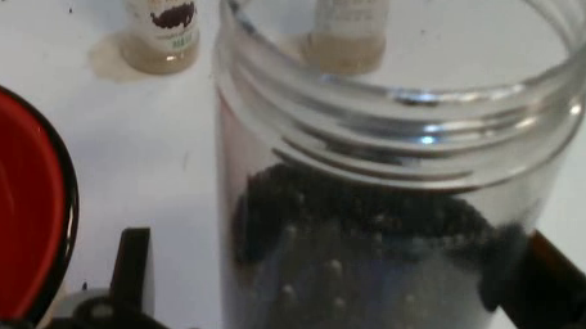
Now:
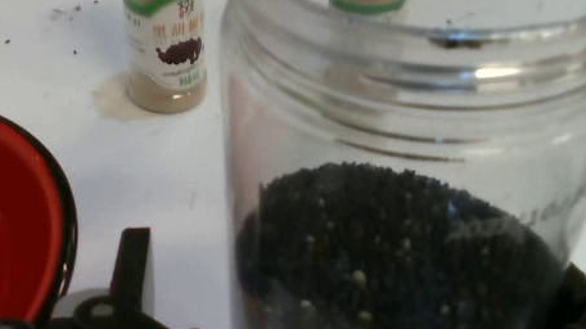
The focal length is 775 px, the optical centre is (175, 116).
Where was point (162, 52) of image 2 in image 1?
[156, 17]
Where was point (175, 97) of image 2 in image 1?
[168, 58]
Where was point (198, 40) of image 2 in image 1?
[191, 4]
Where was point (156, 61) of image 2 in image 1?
[150, 25]
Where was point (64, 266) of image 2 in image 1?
[68, 233]
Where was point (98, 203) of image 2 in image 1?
[95, 164]
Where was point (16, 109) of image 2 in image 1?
[14, 69]
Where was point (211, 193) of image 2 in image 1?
[203, 155]
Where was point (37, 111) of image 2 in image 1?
[35, 71]
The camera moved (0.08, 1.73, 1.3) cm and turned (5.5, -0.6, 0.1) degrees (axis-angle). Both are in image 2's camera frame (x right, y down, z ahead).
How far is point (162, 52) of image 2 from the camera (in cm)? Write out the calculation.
In image 1: (156, 17)
Lens distortion: small
Corrected for the turn = (156, 17) rotated by (-5.5, 0.6, -0.1) degrees = (164, 92)
Shift in y = 92 − 52 = 40 px
Pixels from centre = 92 − 116 = -24 px
Depth = (focal length × move down − pixels from centre × move ahead) / shift = (775 × 1.73 − (-24) × 1.3) / 40 = (1340.75 − (-31.2)) / 40 = 1371.95 / 40 = 34.3 cm
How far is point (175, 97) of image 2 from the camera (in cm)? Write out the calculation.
In image 1: (168, 58)
Lens distortion: small
Corrected for the turn = (168, 58) rotated by (-5.5, 0.6, -0.1) degrees = (176, 133)
Shift in y = 133 − 97 = 36 px
Pixels from centre = 133 − 116 = 17 px
Depth = (focal length × move down − pixels from centre × move ahead) / shift = (775 × 1.73 − 17 × 1.3) / 36 = (1340.75 − 22.1) / 36 = 1318.65 / 36 = 36.6 cm
